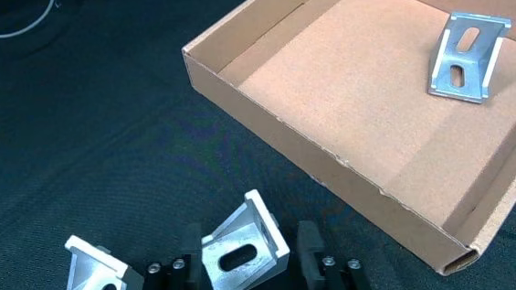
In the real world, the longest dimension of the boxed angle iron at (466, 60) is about 5.6 cm.
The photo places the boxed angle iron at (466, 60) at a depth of 25.6 cm.
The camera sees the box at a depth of 20.8 cm.
